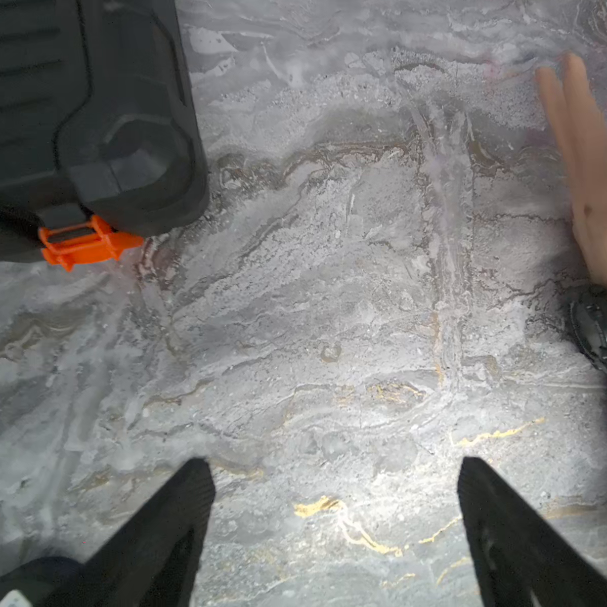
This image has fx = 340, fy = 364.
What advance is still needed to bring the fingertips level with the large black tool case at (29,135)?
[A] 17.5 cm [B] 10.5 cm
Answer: B
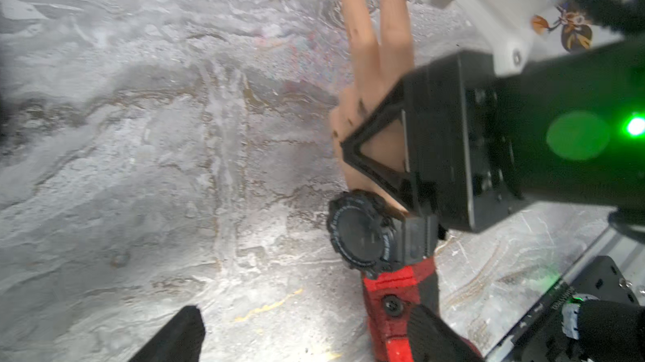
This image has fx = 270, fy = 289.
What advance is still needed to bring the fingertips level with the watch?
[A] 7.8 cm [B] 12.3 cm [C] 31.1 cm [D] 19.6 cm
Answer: A
